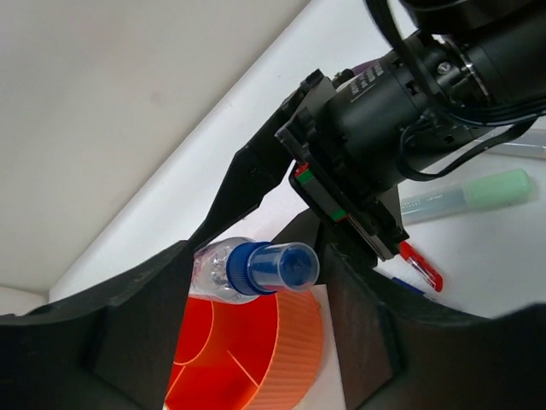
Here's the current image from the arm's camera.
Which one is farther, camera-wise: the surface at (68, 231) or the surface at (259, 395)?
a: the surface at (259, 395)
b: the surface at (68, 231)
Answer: b: the surface at (68, 231)
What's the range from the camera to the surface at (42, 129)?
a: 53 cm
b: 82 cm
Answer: a: 53 cm
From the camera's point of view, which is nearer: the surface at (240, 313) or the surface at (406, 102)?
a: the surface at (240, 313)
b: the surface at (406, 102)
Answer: b: the surface at (406, 102)
